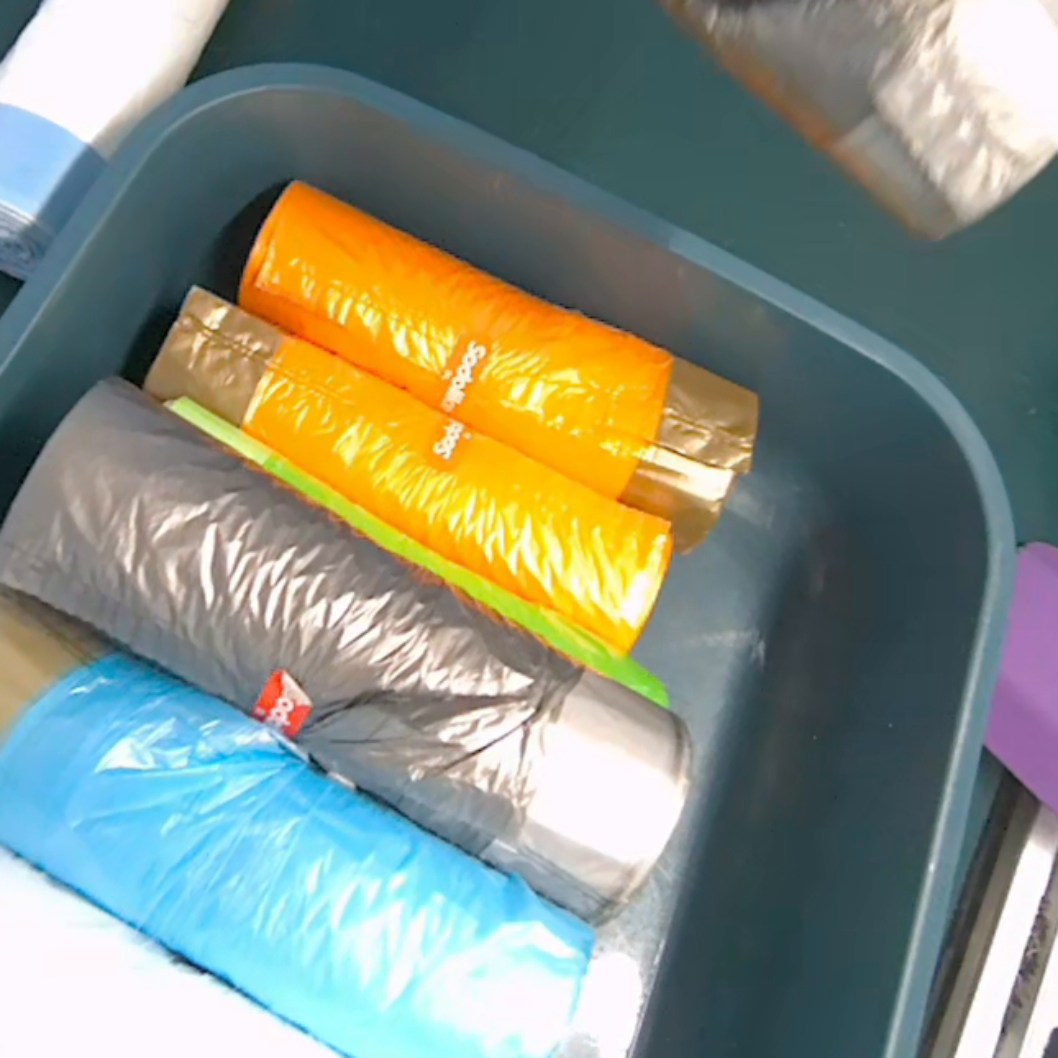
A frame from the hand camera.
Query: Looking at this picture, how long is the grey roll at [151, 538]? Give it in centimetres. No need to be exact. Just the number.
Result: 15
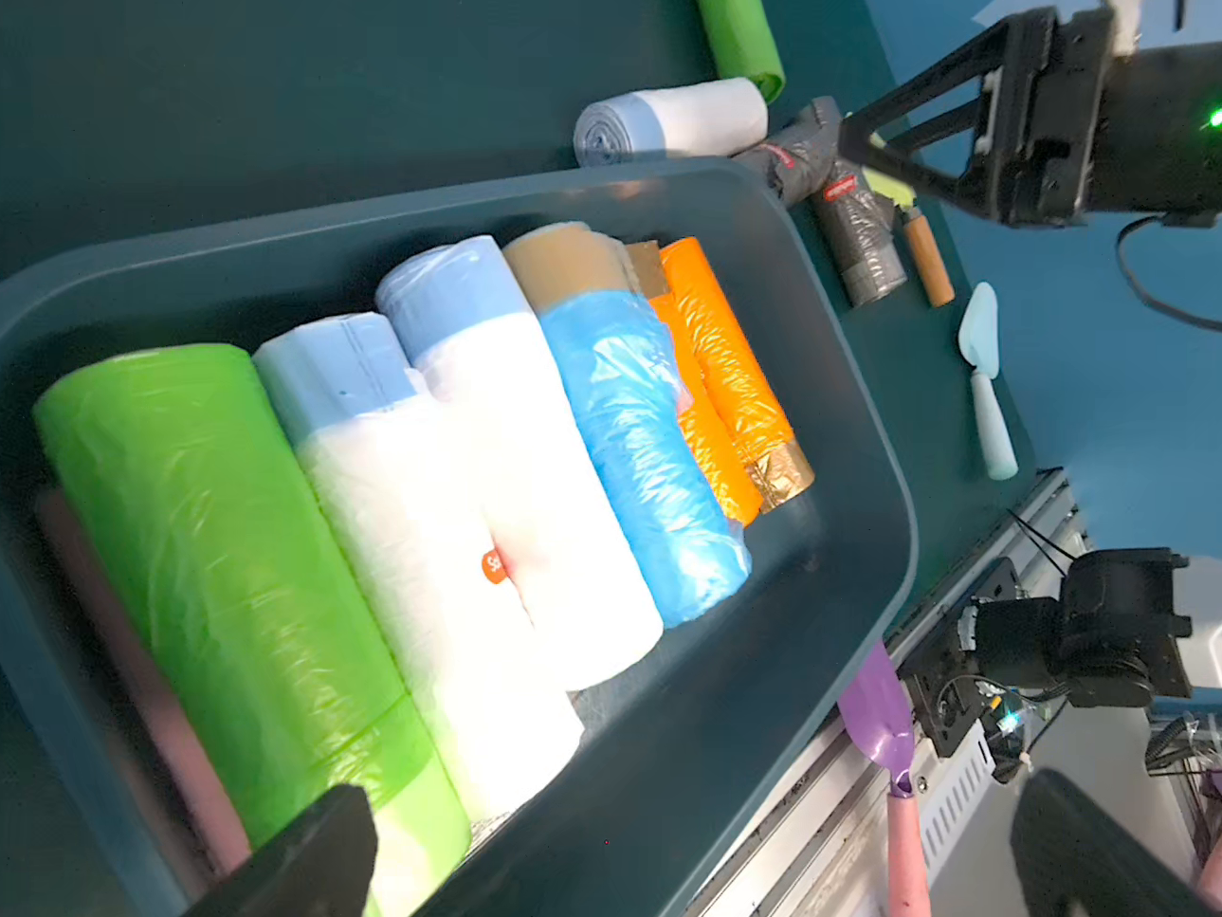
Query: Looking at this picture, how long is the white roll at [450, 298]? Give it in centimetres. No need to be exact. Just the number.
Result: 14
